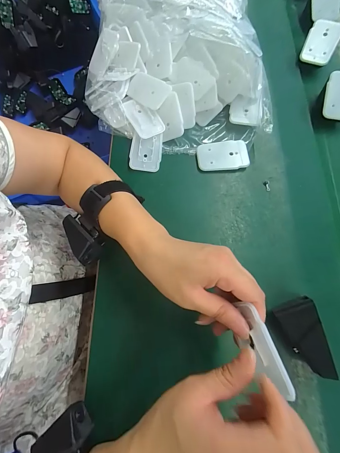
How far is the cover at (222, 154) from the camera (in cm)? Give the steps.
Edge pixels: (196, 157), (248, 154)
Actual span: about 7.4 cm
Span in the image = sqrt((248 - 196)^2 + (157 - 154)^2) = 52 px
Focal length: about 240 px
Distance = focal length * actual span / span in the image = 240 * 7.4 / 52 = 34.2 cm
